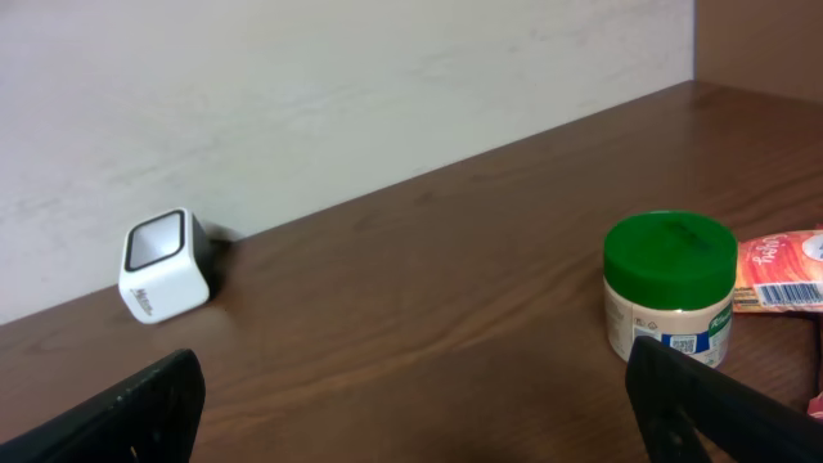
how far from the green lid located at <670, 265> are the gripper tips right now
Distance is 0.189 meters.
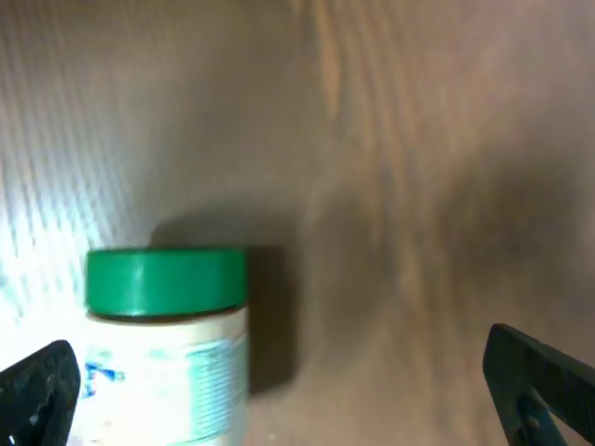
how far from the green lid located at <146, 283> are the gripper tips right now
Distance is 0.068 meters.
